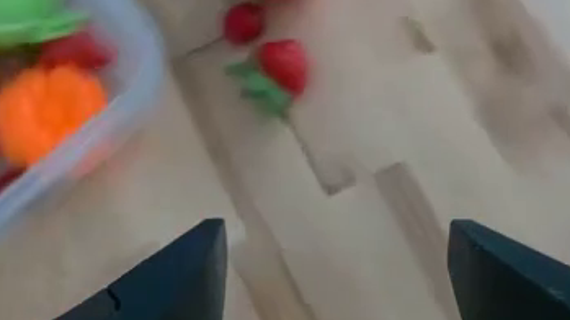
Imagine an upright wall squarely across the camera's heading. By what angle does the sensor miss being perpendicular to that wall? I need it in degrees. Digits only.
11
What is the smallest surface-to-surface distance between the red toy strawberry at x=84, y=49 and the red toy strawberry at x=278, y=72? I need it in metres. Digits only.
0.061
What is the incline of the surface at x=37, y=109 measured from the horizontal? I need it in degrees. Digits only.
6
